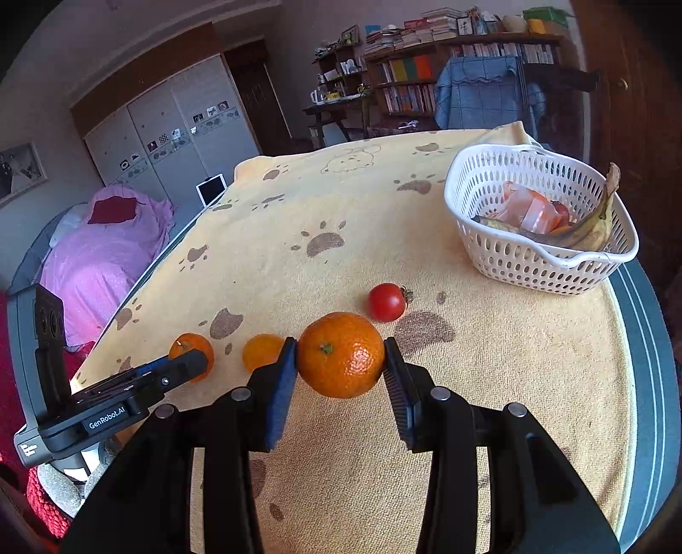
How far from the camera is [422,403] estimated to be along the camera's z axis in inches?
2.94

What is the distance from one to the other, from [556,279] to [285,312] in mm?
227

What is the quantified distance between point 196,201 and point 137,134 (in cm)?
198.1

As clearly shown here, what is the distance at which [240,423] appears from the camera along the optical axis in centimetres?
6.6

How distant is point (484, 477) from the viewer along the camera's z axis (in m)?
0.10

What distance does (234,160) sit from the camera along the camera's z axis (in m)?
3.29

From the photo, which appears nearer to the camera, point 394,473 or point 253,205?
point 394,473

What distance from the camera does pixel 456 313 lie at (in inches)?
7.26

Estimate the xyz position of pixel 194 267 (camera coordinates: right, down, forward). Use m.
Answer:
(-0.220, -0.019, 0.359)

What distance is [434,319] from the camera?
187 millimetres

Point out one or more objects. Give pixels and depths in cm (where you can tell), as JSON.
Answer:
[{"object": "orange", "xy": [261, 352], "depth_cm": 17.3}, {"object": "towel", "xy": [299, 239], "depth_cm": 31.7}, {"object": "banana", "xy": [593, 226]}, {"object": "basket", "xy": [541, 260]}]

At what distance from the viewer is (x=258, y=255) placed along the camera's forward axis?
12.60 inches

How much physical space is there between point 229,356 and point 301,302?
86mm

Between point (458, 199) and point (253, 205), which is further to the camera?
point (253, 205)

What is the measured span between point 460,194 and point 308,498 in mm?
259

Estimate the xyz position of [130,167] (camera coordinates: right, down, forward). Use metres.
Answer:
(-2.917, -1.579, 2.570)

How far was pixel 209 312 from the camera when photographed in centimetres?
27.2

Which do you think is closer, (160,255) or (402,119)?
(160,255)
